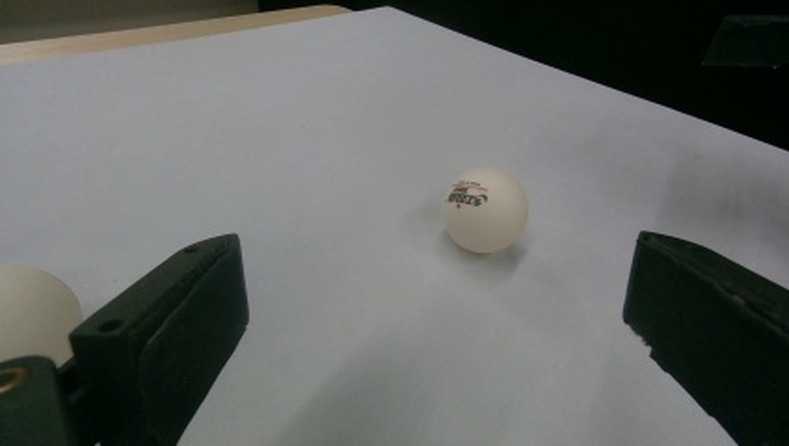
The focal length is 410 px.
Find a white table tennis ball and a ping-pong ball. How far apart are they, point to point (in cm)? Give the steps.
White table tennis ball: at (40, 303), depth ≈ 11.4 cm
Ping-pong ball: at (486, 203), depth ≈ 17.3 cm
Gap across the image ≈ 14.4 cm
Depth gap = 17.3 - 11.4 = 5.9 cm
Distance = √(gap across the image² + depth gap²) = √(14.4² + 5.9²) = 15.6 cm
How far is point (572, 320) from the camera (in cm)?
17.5
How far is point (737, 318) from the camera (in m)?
0.06
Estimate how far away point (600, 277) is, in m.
0.20
